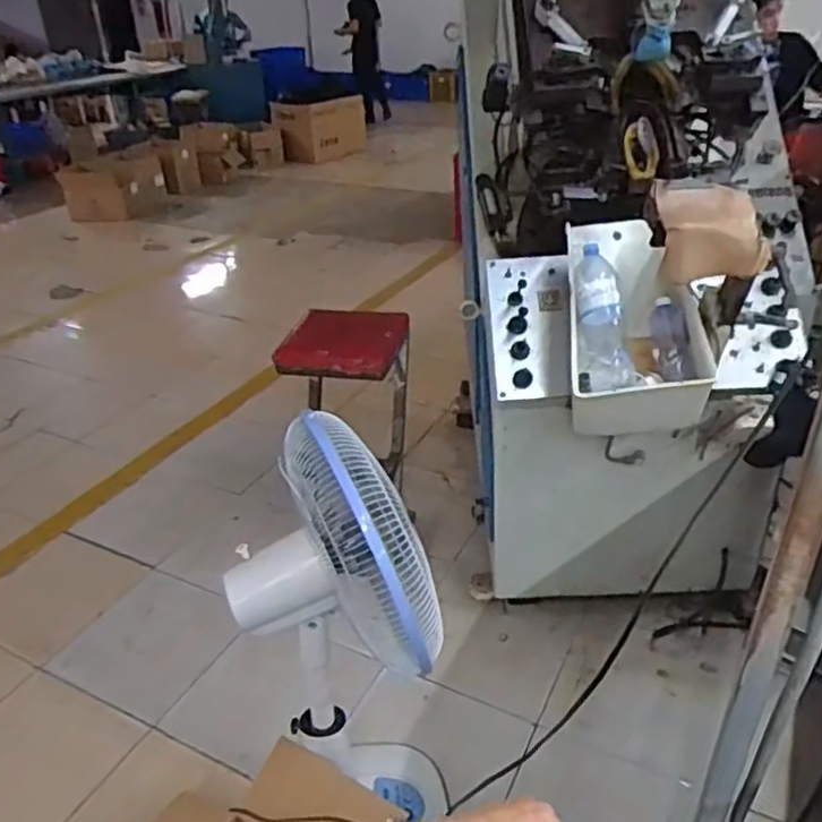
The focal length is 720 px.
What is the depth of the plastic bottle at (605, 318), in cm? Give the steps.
Endpoints: (594, 242), (609, 391)
Physical size ~ 30.1 cm
Size in pixels = sqrt((609 - 594)**2 + (391 - 242)**2) = 150 px
Distance from the camera = focal length * physical size / size in pixels = 720 * 30.1 / 150 = 144.5 cm
